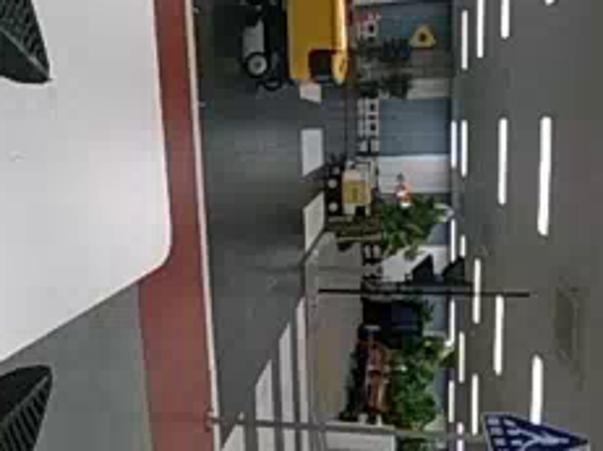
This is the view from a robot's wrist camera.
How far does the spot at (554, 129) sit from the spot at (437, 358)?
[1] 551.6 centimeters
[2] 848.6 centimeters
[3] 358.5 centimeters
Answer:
2
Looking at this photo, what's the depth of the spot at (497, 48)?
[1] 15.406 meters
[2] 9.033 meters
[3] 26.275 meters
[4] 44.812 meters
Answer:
2
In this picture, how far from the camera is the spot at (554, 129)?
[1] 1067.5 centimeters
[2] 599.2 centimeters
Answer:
2
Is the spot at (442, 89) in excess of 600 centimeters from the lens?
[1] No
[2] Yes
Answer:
2
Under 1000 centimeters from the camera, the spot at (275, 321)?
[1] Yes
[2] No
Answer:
1
